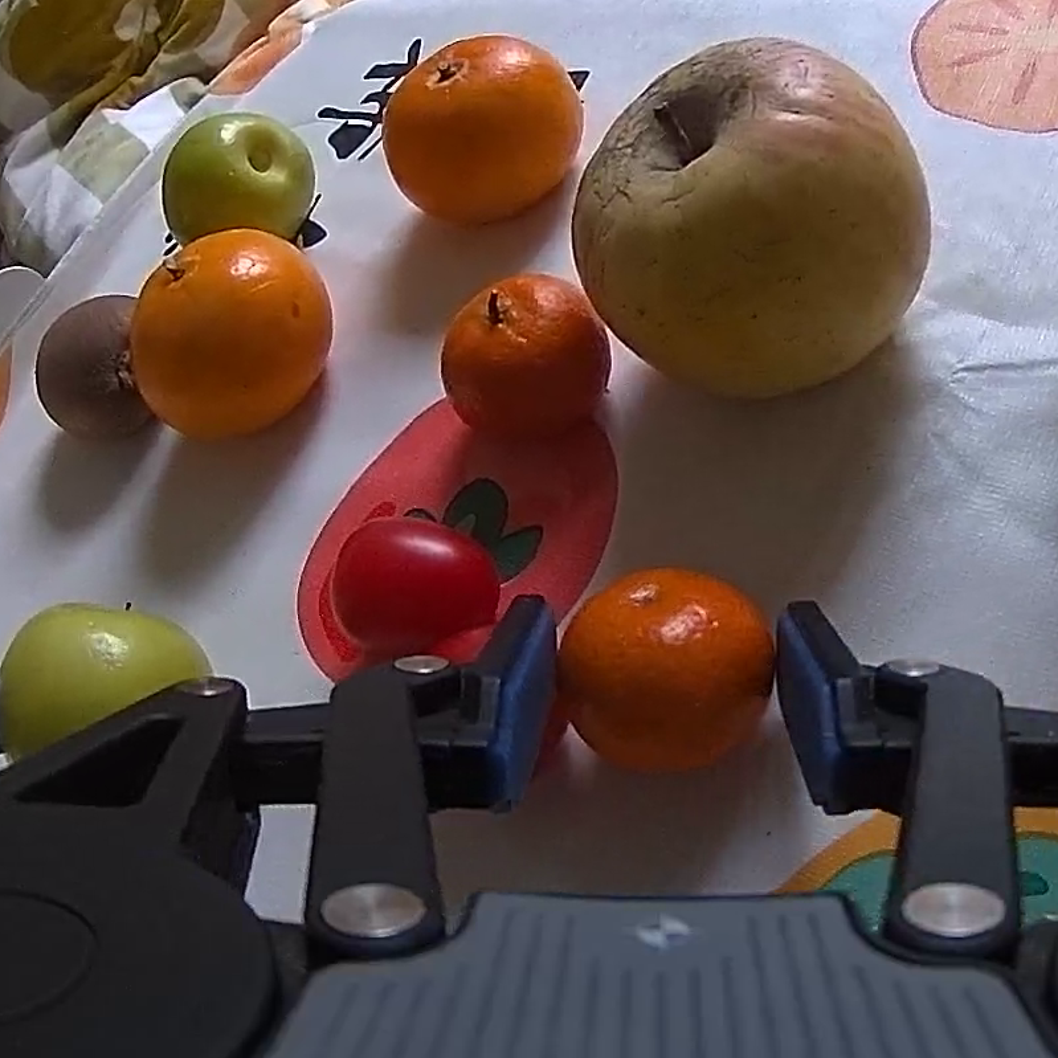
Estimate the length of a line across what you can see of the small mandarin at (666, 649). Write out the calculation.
Real span ≈ 3.0 cm
Endpoints: (666, 568), (666, 771)
Span in the image = 771 - 568 = 203 px
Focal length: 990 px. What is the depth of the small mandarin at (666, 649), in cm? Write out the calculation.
Depth = focal length × real span / span in the image = 990 × 3.0 / 203 = 14.6 cm
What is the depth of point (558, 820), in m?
0.171
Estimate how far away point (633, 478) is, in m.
0.213
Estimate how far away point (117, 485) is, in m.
0.280
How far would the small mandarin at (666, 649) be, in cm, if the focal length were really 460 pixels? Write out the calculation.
Depth = focal length × real span / span in the image = 460 × 3.0 / 203 = 6.8 cm
